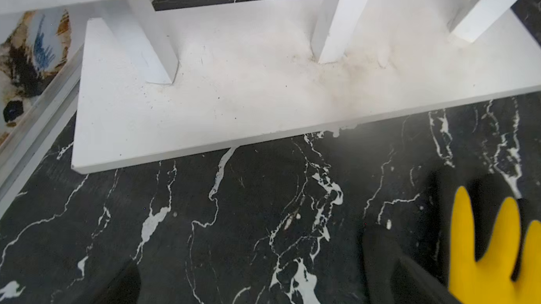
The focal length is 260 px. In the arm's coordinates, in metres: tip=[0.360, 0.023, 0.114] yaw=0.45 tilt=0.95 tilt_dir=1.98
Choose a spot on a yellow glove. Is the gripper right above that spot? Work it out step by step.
Yellow glove: pixel (508, 303)
Spot straight below the gripper: (261, 271)
Offset right in the image ~ 0.158 m
Offset up in the image ~ -0.018 m
Image right, in the arm's axes = (cos(yaw), sin(yaw)) = (cos(0.45), sin(0.45)) = (0.900, 0.435)
Image up, in the arm's axes = (-sin(yaw), cos(yaw)) = (-0.435, 0.900)
Move = offset right * image right + offset up * image up = 0.158 * (0.900, 0.435) + (-0.018) * (-0.435, 0.900) = (0.150, 0.053) m
New position = tip + move = (0.360, 0.023) + (0.150, 0.053) = (0.510, 0.076) m
Length of the move = sqrt(0.150**2 + 0.053**2) = 0.159 m
Lined up (within 0.02 m)? 0.159 >= 0.02, so no
